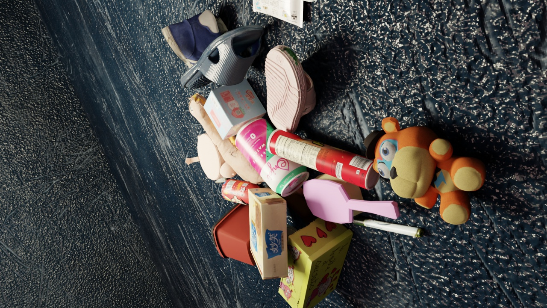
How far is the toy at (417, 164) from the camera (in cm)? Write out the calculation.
Opposite edges: (370, 132), (476, 190)
Actual size across the line of sight: about 16.8 cm
Apparent size = sqrt((476 - 370)^2 + (190 - 132)^2) = 121 px
Focal length: about 390 px
Depth = focal length * actual size / apparent size = 390 * 16.8 / 121 = 54.1 cm
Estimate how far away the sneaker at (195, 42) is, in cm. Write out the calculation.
Opposite edges: (173, 51), (212, 13)
Actual size across the line of sight: about 12.6 cm
Apparent size = sqrt((212 - 173)^2 + (51 - 13)^2) = 54 px
Depth = focal length * actual size / apparent size = 390 * 12.6 / 54 = 91.0 cm
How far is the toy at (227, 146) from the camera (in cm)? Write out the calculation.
Opposite edges: (191, 97), (253, 183)
Actual size across the line of sight: about 25.4 cm
Apparent size = sqrt((253 - 191)^2 + (183 - 97)^2) = 106 px
Depth = focal length * actual size / apparent size = 390 * 25.4 / 106 = 93.5 cm
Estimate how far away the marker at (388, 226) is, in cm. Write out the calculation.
Opposite edges: (353, 221), (423, 233)
Actual size across the line of sight: about 12.6 cm
Apparent size = sqrt((423 - 353)^2 + (233 - 221)^2) = 71 px
Depth = focal length * actual size / apparent size = 390 * 12.6 / 71 = 69.2 cm
